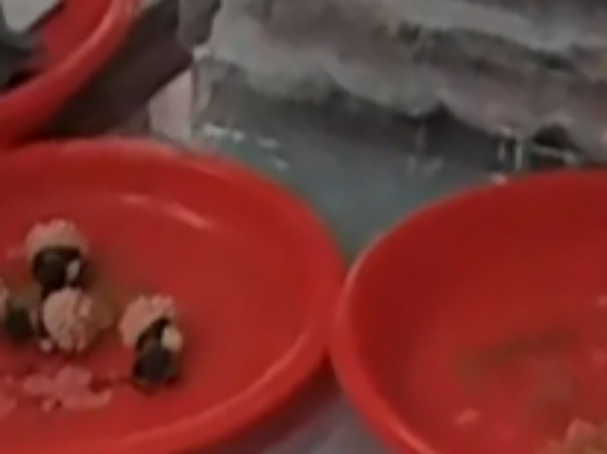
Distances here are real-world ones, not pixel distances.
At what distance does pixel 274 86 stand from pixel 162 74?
0.046 metres

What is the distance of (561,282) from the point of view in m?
0.582

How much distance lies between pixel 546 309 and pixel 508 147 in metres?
0.105

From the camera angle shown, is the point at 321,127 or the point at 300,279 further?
the point at 321,127

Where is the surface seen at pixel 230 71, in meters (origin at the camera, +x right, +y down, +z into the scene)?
(-0.030, -0.065, 0.696)

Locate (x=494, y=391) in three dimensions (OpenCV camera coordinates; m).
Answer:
(0.062, 0.053, 0.532)

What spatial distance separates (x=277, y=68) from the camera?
0.689 metres

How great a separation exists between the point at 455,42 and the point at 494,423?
0.176 m

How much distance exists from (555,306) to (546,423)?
64 mm

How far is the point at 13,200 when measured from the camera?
635mm

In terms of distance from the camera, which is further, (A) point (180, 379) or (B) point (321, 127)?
(B) point (321, 127)

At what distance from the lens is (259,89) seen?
0.696 metres

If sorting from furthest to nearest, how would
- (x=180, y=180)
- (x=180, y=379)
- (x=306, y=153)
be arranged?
(x=306, y=153) > (x=180, y=180) > (x=180, y=379)

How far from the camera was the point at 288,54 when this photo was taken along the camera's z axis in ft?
2.247

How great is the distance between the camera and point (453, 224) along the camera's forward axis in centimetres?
57.8

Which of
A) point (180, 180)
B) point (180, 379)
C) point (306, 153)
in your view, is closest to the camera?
point (180, 379)

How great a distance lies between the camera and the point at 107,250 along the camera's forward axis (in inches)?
24.13

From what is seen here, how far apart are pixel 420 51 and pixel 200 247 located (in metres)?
0.123

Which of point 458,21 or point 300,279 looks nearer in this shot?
point 300,279

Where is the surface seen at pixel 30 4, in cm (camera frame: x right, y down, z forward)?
(-13.2, -10.8, 82.3)

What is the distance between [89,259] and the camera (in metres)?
0.606

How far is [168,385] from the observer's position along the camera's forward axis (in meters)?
0.550

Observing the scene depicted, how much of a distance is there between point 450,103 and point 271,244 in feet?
0.393
